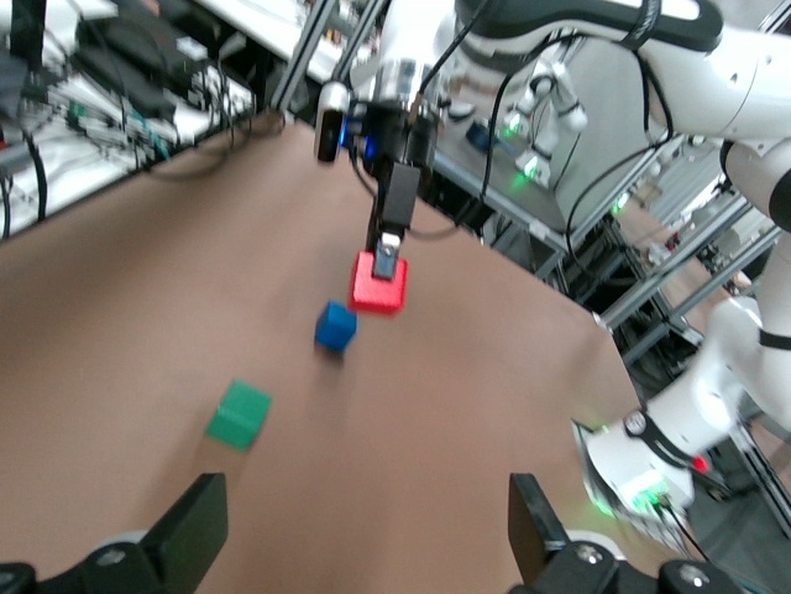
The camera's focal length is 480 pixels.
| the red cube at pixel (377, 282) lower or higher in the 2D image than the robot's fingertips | Higher |
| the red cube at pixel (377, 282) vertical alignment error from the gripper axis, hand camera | Up: 5.3 cm |
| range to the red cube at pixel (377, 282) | 49.4 cm |
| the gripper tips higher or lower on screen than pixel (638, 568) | Higher |
